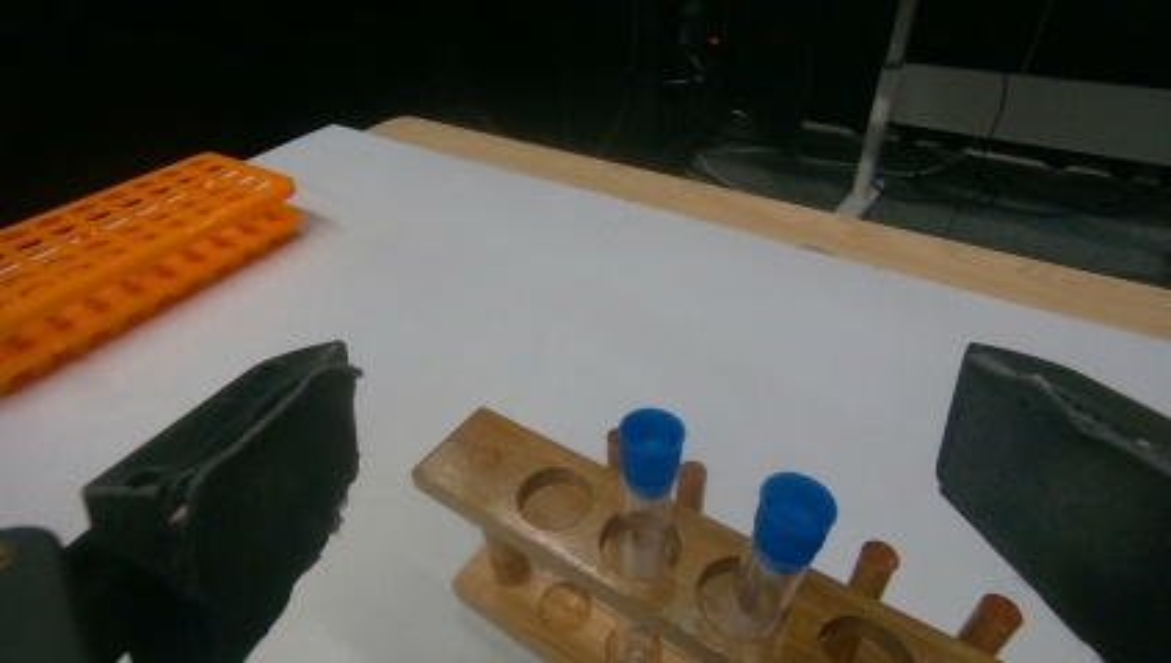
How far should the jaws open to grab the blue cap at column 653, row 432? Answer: About 0.5 in
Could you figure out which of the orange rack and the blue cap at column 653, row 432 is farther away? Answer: The orange rack
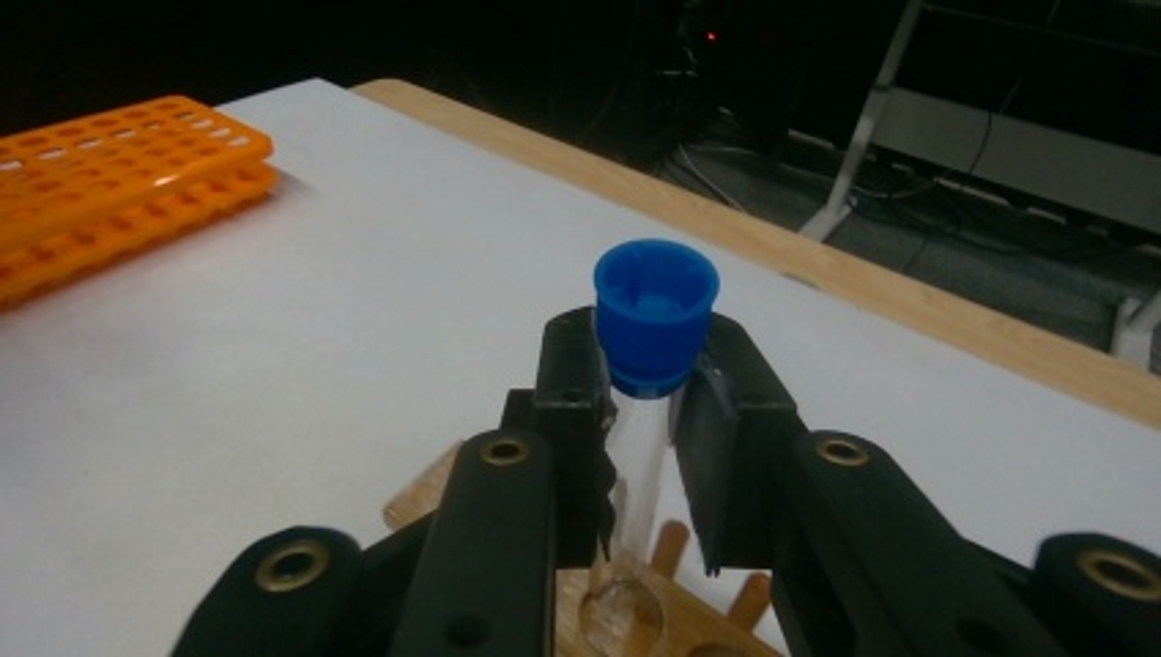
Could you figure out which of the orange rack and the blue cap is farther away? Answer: The orange rack
